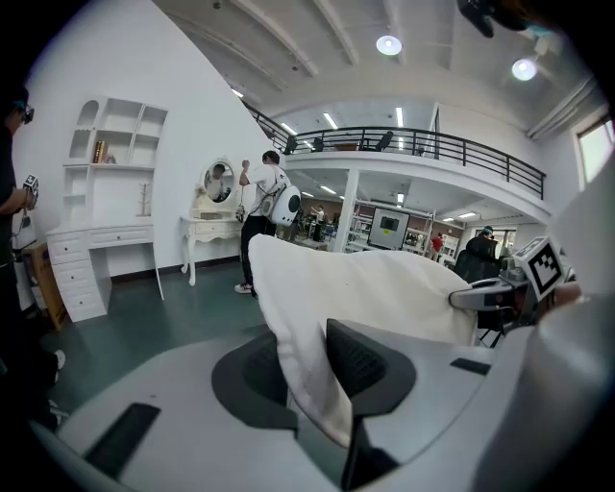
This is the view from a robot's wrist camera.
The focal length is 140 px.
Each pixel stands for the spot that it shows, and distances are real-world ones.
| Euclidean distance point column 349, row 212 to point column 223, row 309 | 10.1 ft |
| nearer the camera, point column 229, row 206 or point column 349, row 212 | point column 229, row 206 |
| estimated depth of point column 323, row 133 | 11.4 ft |
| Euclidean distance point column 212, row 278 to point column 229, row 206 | 3.4 ft |
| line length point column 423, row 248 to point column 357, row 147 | 9.5 ft |
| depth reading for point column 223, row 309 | 4.0 ft |
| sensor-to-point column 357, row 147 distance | 10.3 ft |
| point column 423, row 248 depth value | 9.0 ft |
